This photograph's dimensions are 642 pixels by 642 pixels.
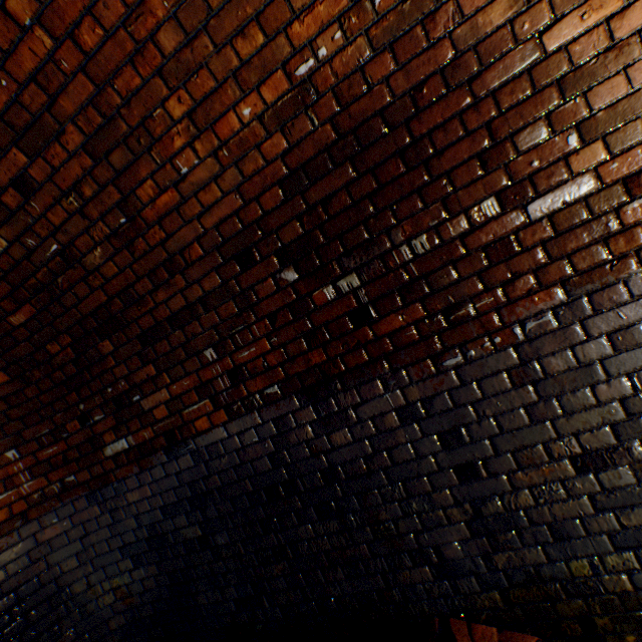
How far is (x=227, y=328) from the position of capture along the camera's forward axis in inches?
74.4

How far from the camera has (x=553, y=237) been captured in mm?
1361

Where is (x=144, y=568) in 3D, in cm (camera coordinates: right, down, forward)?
(-132, 185, 240)

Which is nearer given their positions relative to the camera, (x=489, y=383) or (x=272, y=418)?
(x=489, y=383)

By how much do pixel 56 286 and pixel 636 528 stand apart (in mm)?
3313

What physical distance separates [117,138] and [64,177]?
389 millimetres

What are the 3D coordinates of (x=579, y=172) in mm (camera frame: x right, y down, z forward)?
(1047, -604, 1301)

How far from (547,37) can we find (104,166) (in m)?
2.03

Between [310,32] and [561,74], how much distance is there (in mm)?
1004

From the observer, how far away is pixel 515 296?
1.44m

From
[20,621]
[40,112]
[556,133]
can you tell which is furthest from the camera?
[20,621]

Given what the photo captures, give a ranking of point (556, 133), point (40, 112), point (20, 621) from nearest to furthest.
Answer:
point (556, 133)
point (40, 112)
point (20, 621)

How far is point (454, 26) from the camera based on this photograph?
49.5 inches

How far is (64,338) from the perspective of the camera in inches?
87.0

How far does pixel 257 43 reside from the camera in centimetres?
134

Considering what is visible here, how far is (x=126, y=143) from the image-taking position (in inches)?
62.1

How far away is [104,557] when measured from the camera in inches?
97.1

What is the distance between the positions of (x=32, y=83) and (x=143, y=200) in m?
0.60

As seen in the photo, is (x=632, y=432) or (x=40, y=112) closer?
(x=632, y=432)

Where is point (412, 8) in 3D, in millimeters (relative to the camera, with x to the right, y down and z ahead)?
(357, -1217, 1250)

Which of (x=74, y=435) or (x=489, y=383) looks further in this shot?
(x=74, y=435)

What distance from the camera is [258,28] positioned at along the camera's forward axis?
132 centimetres

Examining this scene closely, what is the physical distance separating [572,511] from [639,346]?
796 millimetres
